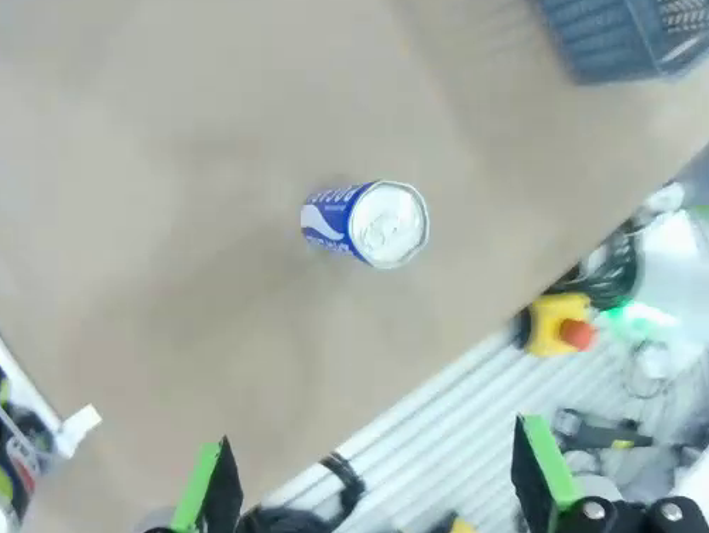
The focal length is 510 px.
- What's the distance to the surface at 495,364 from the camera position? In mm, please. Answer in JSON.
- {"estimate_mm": 660}
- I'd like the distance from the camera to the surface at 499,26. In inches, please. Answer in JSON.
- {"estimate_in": 17.4}
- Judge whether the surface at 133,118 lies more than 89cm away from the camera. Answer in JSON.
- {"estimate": false}
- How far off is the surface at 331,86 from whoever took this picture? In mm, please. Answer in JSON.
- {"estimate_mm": 403}
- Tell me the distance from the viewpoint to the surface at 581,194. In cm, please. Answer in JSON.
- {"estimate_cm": 49.9}
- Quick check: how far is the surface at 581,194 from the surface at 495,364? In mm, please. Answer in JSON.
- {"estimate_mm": 266}
